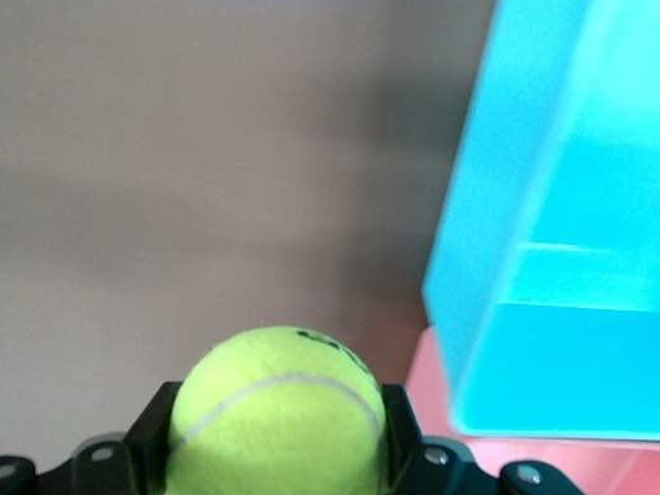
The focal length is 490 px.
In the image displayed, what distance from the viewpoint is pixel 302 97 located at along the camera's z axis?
0.249 meters

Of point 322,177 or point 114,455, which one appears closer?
point 114,455

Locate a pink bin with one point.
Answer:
(650,488)

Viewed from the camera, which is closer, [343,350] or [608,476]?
[343,350]

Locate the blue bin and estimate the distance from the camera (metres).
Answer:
[579, 215], 0.298 metres

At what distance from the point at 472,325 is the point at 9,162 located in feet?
0.831

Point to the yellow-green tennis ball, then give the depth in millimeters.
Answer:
[279,431], 129 millimeters

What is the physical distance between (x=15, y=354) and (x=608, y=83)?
396 millimetres

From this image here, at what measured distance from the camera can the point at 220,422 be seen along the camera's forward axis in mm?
131

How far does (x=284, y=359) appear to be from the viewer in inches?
5.52

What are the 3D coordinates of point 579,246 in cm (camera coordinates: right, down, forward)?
(15.7, -0.1, 30.9)

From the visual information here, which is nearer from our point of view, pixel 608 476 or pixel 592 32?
pixel 592 32

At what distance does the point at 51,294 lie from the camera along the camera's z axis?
0.300m

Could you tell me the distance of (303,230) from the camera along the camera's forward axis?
11.39 inches

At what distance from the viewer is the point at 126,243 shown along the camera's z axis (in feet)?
0.934

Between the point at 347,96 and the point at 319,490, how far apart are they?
0.615 feet

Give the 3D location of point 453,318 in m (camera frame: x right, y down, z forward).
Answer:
(0.064, 0.037, 0.257)

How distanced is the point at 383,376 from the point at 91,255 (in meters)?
0.213

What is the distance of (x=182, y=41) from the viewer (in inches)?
9.07

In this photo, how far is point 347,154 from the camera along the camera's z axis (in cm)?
26.7
